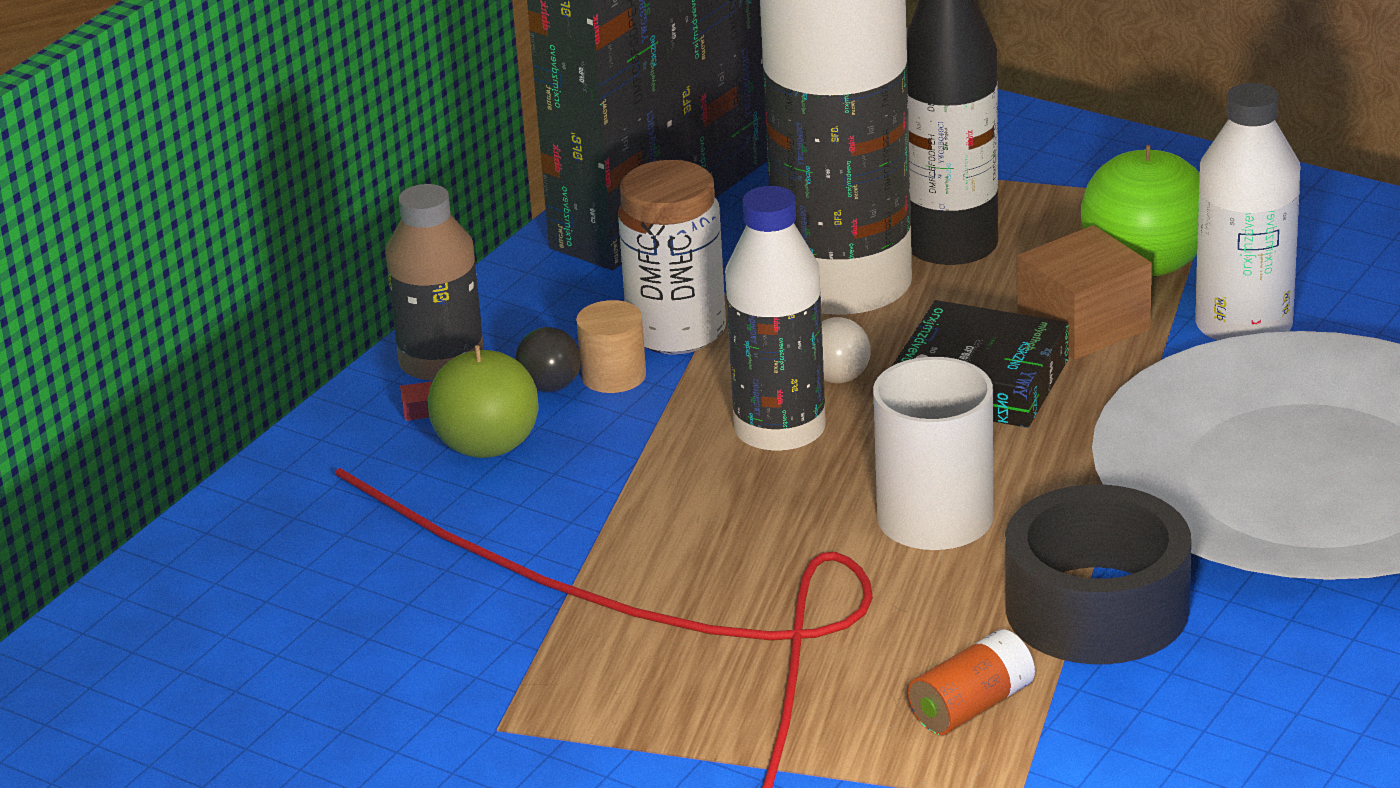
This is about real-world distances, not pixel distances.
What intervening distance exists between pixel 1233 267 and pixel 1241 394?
3.25 inches

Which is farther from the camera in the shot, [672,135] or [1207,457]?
[672,135]

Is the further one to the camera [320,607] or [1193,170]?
[1193,170]

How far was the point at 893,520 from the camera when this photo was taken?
195.3 centimetres

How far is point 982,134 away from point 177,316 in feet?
1.919

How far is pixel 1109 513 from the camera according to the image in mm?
1907

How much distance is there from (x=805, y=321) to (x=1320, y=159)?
0.555 m

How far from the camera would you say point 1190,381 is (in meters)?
2.056

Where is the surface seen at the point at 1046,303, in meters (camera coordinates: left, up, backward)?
(-0.211, 0.055, -2.113)

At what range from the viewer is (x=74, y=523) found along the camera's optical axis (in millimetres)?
2338

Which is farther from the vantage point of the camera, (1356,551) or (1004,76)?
(1004,76)

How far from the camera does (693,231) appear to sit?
2087 mm

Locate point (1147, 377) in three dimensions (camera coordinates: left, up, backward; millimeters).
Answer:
(-265, 10, -2052)

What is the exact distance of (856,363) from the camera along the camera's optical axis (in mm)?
2079

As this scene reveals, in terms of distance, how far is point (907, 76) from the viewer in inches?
83.41

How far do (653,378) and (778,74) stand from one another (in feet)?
0.656

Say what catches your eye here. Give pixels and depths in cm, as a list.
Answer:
- box (999, 351): 206.7 cm
- block (1087, 288): 208.6 cm

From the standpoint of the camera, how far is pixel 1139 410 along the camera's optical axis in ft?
6.663
